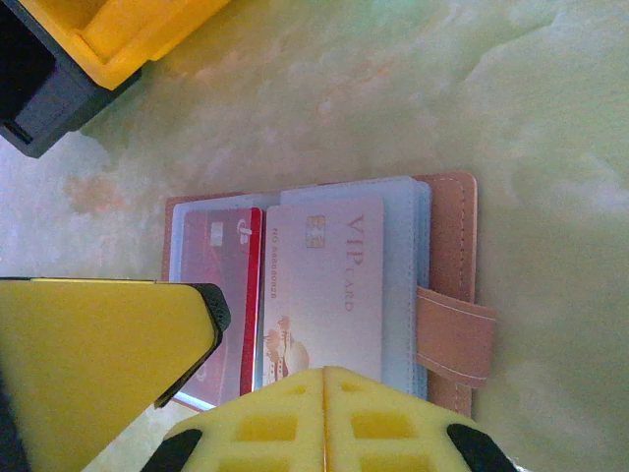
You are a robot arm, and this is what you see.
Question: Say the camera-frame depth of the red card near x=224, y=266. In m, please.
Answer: Around 0.167 m.

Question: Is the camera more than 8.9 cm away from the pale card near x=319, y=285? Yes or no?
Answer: yes

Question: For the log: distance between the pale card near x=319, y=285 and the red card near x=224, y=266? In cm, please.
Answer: They're about 5.4 cm apart.

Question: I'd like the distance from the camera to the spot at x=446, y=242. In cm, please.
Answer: Its depth is about 11.6 cm.

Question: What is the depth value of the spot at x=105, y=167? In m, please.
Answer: Estimated at 0.269 m.

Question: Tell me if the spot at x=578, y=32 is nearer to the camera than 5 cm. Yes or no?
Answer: no

